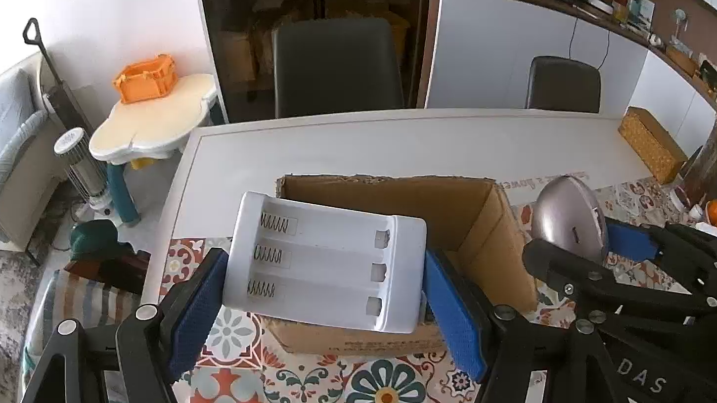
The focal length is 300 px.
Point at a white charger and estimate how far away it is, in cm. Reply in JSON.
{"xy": [302, 261], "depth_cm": 10.5}
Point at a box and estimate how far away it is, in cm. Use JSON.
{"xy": [470, 219], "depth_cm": 33.2}
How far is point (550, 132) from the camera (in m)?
0.604
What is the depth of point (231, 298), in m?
0.095
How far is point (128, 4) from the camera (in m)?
1.107
